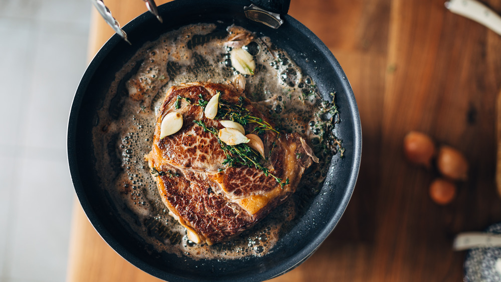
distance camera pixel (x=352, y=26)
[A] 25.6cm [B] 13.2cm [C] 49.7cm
C
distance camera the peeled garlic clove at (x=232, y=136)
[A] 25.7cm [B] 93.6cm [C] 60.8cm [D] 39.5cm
D
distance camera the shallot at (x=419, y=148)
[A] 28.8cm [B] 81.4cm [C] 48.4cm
C
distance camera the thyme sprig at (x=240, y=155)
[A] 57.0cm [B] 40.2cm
B
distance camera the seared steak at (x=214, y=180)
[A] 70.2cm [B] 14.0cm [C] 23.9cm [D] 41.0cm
D
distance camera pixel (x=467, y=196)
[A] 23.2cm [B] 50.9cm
B
